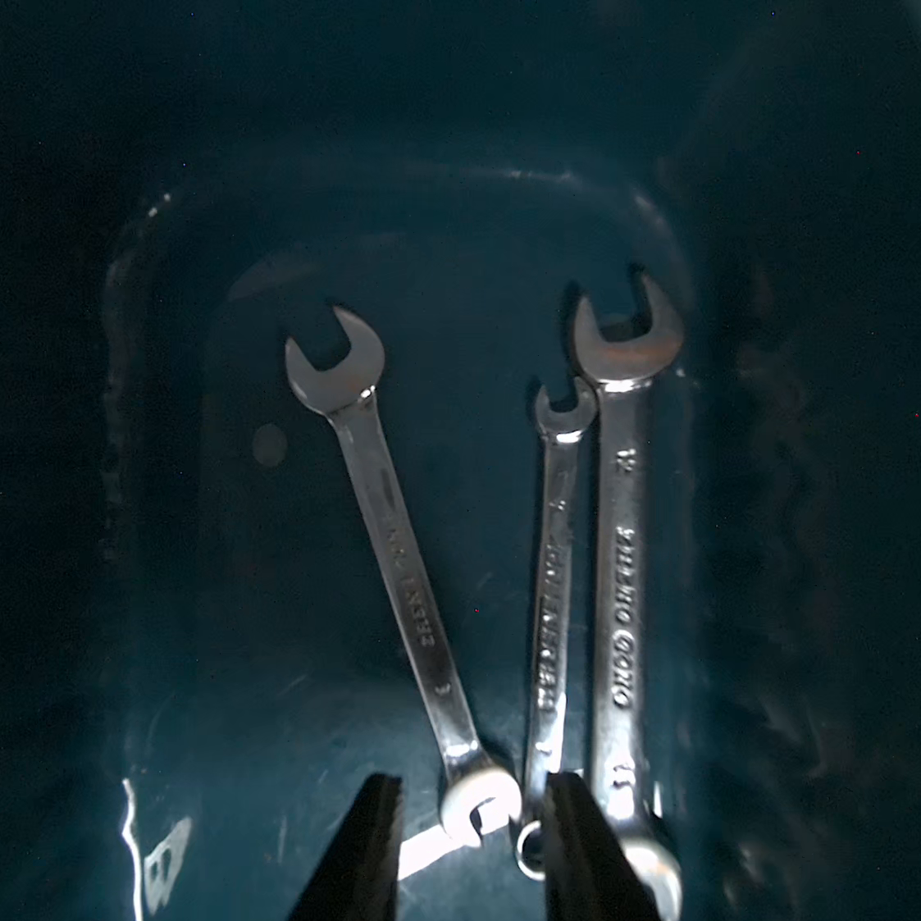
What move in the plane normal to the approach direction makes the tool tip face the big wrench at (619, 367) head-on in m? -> 0.034 m right and 0.052 m up.
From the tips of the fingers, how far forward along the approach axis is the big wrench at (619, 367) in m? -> 0.066 m.
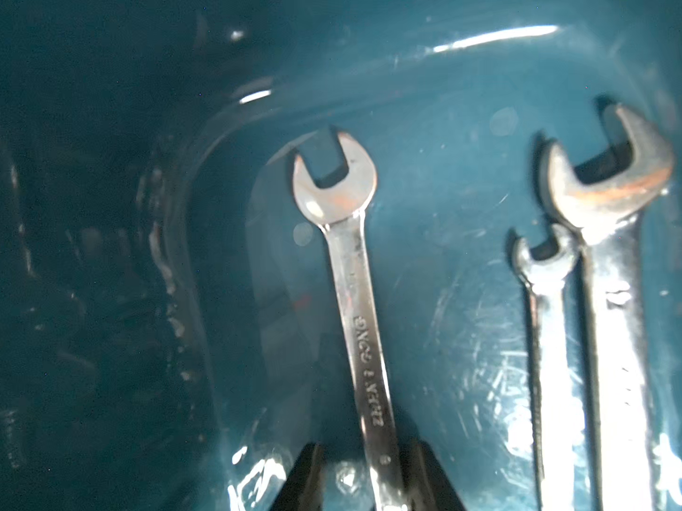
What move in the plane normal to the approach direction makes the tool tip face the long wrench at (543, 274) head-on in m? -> 0.044 m right and 0.052 m up.
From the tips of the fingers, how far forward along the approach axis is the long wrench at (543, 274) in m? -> 0.009 m.
